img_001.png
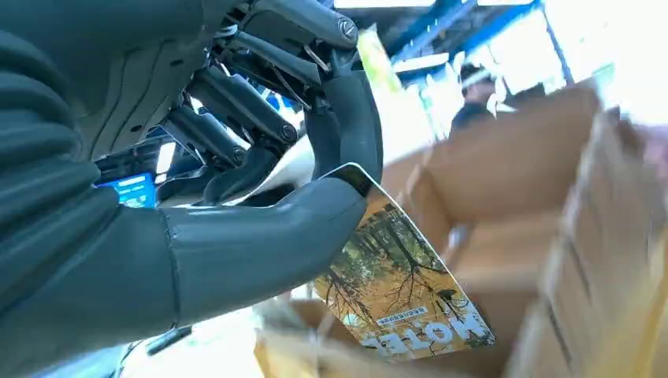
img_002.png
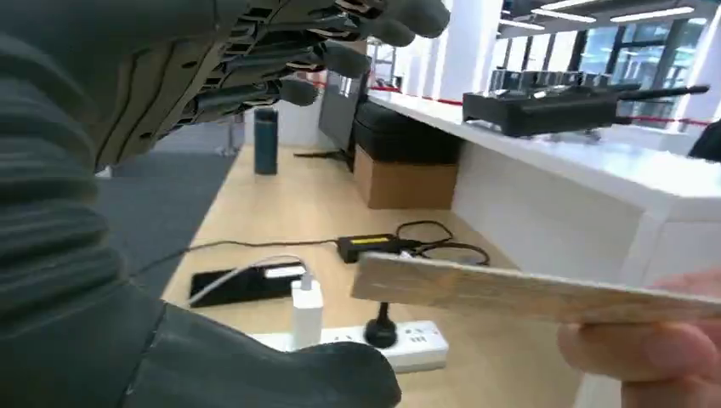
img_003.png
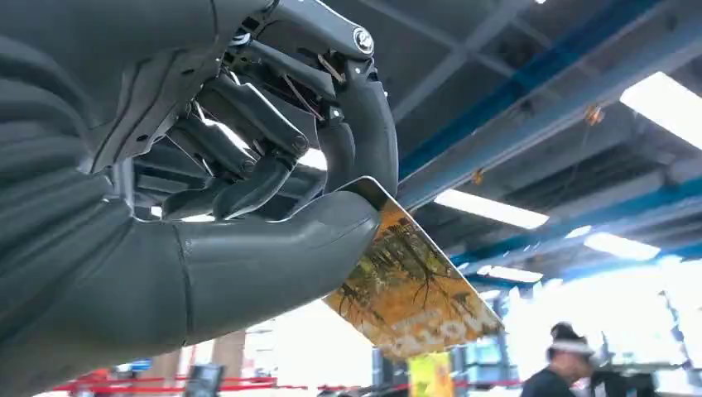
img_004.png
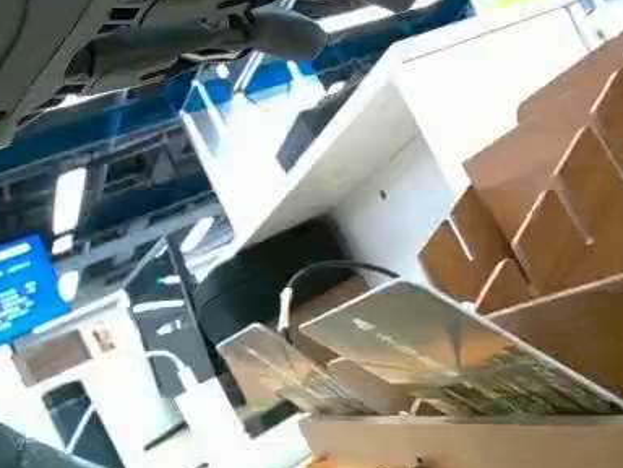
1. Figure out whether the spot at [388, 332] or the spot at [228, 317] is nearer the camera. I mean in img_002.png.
the spot at [388, 332]
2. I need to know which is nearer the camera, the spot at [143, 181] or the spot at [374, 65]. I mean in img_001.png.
the spot at [374, 65]
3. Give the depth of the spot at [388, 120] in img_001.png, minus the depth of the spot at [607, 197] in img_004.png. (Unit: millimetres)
392 mm
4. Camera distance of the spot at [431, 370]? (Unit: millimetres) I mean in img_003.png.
486 mm
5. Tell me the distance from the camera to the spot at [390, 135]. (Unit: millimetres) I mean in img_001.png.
588 mm
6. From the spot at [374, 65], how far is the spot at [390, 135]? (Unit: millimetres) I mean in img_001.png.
133 mm
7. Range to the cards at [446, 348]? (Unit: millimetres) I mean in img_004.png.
111 mm
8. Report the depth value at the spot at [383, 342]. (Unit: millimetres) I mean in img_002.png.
419 mm
